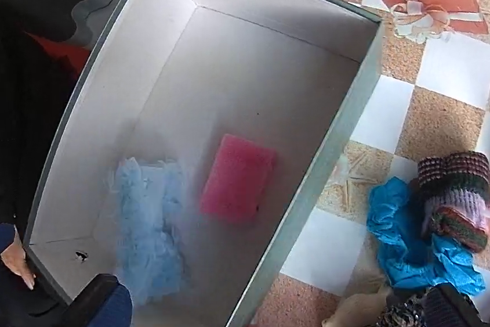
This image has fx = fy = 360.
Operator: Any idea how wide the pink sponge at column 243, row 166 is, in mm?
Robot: ~49 millimetres
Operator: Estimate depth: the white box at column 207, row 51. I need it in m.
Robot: ~0.330 metres
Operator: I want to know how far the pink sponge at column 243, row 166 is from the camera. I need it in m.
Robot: ~0.294 metres
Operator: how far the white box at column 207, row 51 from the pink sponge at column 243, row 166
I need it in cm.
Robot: ~12.7 centimetres
